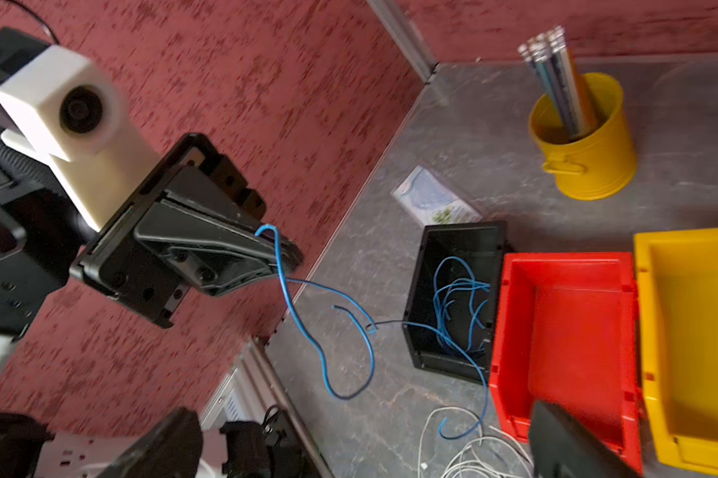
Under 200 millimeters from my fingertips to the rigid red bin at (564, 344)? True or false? false
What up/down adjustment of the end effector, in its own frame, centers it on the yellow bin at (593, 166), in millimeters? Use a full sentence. The up/down offset of the yellow bin at (593, 166) from the tool axis, in the gripper's frame, is 40 millimeters down.
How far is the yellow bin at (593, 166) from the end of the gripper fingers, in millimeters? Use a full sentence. The yellow bin at (593, 166) sits 430 millimeters from the gripper's fingertips.
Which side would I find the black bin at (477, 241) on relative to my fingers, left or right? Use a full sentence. To center on the black bin at (477, 241), the arm must translate right.
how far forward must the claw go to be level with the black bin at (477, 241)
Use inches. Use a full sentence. Only counting the approach direction, the black bin at (477, 241) is forward of the fingertip plane by 14.6 inches.
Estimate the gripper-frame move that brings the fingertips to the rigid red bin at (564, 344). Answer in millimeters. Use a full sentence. In gripper coordinates, the offset from the fingertips to the rigid red bin at (564, 344) is 232 millimeters right, 208 millimeters down and 246 millimeters forward.
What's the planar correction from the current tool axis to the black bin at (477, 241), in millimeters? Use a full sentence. In gripper coordinates, pointing the fingers straight at the black bin at (477, 241) calls for a shift of 160 millimeters right and 152 millimeters down.
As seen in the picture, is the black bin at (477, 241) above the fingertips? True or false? True.
